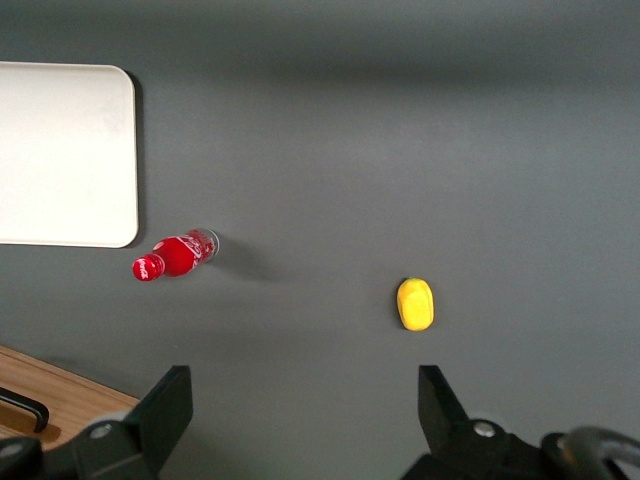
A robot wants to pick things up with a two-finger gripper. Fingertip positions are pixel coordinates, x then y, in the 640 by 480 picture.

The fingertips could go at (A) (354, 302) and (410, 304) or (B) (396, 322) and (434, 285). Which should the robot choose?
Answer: B

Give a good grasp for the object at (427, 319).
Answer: [[390, 302], [435, 300]]

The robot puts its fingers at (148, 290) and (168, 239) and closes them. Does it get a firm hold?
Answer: Yes

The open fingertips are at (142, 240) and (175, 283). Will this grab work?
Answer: Yes

